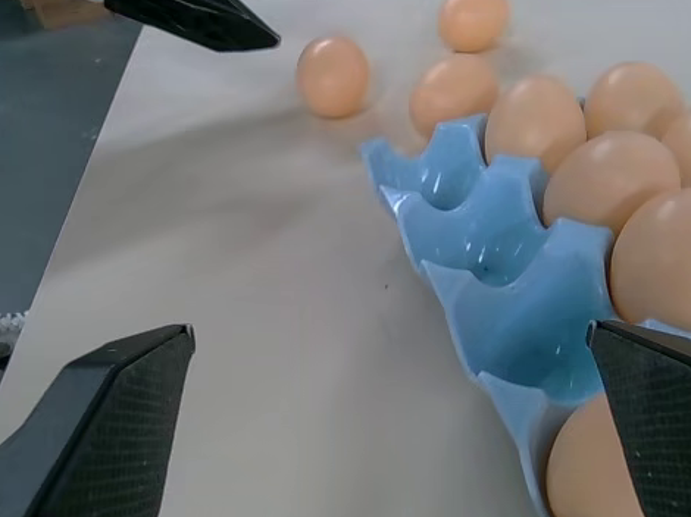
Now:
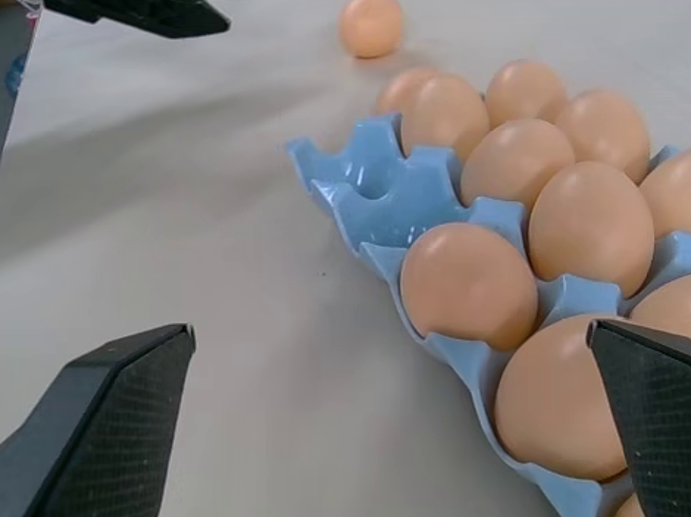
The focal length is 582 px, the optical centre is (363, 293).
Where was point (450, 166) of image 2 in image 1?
[533, 180]
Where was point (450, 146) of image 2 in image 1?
[537, 157]
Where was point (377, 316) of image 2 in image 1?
[435, 339]
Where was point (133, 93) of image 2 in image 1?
[224, 83]
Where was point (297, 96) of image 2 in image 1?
[386, 92]
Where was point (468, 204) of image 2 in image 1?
[548, 225]
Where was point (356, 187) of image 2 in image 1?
[429, 196]
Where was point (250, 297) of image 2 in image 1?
[305, 305]
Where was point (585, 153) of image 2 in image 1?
out of view
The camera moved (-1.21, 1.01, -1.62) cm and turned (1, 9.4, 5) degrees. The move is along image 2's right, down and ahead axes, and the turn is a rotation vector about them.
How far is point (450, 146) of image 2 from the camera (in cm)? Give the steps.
Match in image 1: (537, 157)
Lens distortion: small
With the camera's turn undone = (537, 157) rotated by (-1, -9.4, -5) degrees = (425, 162)
Parallax in x = 425 - 450 = -25 px
Pixels from centre = 425 - 363 = 62 px
Depth = (focal length * move right - pixels from centre * move ahead) / parallax = (582 * (-1.21) - 62 * (-1.62)) / (-25) = (-704.22 - (-100.44)) / (-25) = -603.78 / (-25) = 24.2 cm
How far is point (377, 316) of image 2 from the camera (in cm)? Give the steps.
Match in image 1: (435, 339)
Lens distortion: small
With the camera's turn undone = (435, 339) rotated by (-1, -9.4, -5) degrees = (343, 347)
Parallax in x = 343 - 377 = -34 px
Pixels from centre = 343 - 363 = -20 px
Depth = (focal length * move right - pixels from centre * move ahead) / parallax = (582 * (-1.21) - (-20) * (-1.62)) / (-34) = (-704.22 - 32.4) / (-34) = -736.62 / (-34) = 21.7 cm
